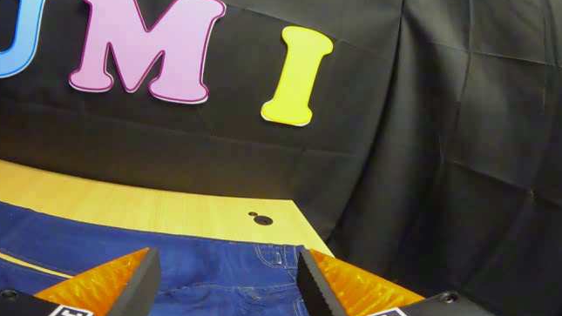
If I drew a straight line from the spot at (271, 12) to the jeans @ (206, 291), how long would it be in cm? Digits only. 73.5
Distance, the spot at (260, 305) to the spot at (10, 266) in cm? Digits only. 45.3
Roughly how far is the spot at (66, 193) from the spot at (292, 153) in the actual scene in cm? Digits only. 66.9
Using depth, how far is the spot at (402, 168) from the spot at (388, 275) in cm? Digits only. 48.2
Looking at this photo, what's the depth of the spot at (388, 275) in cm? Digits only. 96.6
